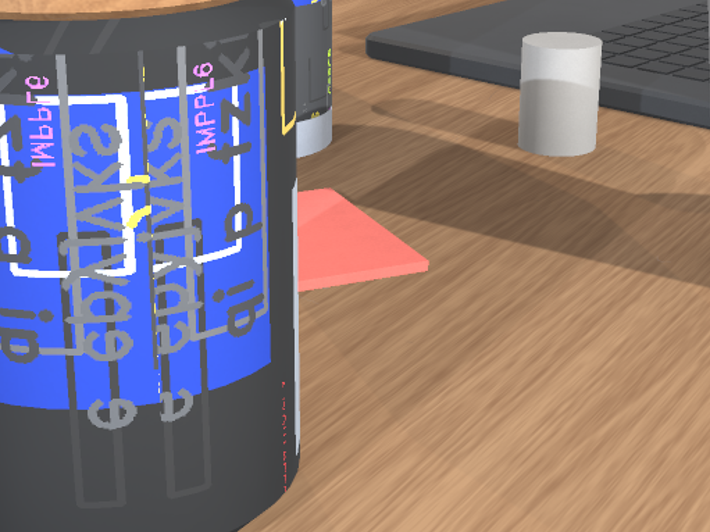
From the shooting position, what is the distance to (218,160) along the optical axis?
287mm

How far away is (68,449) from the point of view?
0.297 metres

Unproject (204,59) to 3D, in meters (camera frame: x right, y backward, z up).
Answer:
(-0.029, -0.278, 0.039)

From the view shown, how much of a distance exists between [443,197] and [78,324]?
0.276 metres

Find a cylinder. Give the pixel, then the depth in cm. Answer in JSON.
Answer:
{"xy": [559, 93], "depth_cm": 58.6}

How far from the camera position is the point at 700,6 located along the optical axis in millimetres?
818

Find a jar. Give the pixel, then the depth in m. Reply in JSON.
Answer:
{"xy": [97, 224], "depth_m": 0.280}

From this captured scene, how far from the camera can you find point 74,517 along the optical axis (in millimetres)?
303

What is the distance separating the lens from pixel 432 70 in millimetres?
729

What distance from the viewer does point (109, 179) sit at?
27.7cm

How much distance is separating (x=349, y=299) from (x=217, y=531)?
0.150 meters

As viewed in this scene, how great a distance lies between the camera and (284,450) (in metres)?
0.329

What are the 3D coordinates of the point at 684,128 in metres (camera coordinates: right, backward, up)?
(0.143, -0.635, 0.060)

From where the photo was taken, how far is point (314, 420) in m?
0.379
